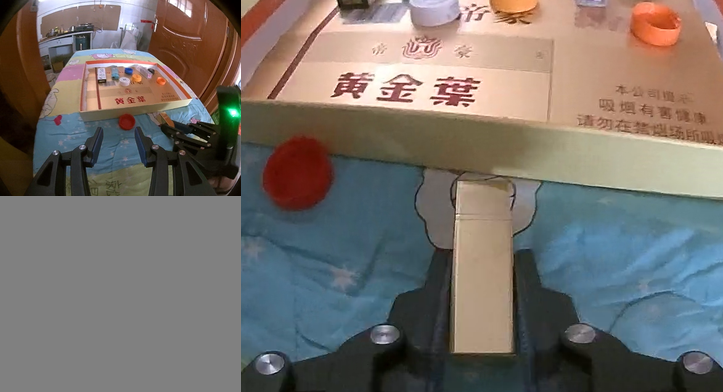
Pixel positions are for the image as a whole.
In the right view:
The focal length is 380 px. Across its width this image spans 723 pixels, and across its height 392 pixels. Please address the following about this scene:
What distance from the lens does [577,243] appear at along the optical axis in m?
0.133

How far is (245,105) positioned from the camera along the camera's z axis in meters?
0.139

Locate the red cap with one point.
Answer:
[298, 173]

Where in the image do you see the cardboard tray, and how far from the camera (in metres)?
(493, 149), 0.137 metres

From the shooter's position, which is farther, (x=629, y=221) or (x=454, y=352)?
(x=629, y=221)

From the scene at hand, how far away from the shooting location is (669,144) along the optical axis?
117mm

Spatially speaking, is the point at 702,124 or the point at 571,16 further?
the point at 571,16

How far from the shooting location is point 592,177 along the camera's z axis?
140 mm

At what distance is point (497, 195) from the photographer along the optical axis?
0.125 meters

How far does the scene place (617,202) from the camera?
0.140 metres

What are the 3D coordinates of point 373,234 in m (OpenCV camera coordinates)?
(-0.041, 0.015, 0.140)

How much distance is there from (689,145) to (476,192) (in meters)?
0.075

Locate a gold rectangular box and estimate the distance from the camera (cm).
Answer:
[481,215], 12.1 cm

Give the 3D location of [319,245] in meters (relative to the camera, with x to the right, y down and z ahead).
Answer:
(-0.063, 0.020, 0.138)

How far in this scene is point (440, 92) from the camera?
176 mm

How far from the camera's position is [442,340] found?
87 millimetres

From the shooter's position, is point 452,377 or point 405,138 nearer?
point 452,377

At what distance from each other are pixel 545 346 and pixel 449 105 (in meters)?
0.122

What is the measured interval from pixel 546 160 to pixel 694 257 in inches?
2.65

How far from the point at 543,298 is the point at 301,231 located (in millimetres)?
99
